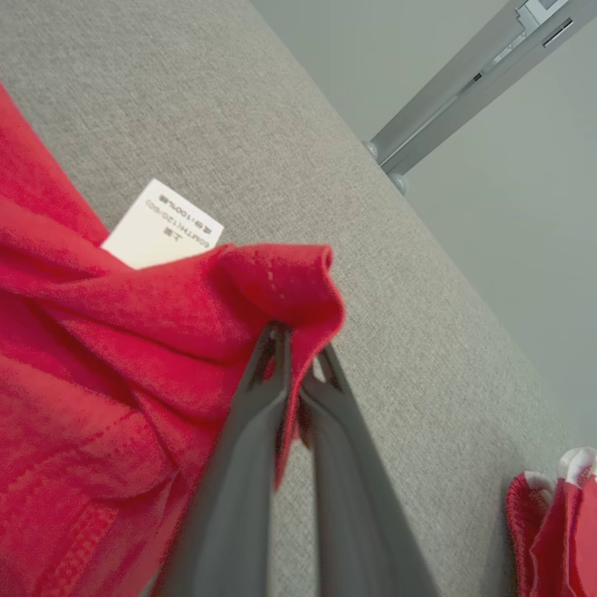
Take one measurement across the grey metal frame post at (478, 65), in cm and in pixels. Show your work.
True span ≈ 7.4 cm
Edges: (462, 48), (502, 91)
Span in the image = √((502 − 462)² + (91 − 48)²) = 59 px
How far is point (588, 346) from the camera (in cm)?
57.4
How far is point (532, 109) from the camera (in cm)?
49.3
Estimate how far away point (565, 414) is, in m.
0.314
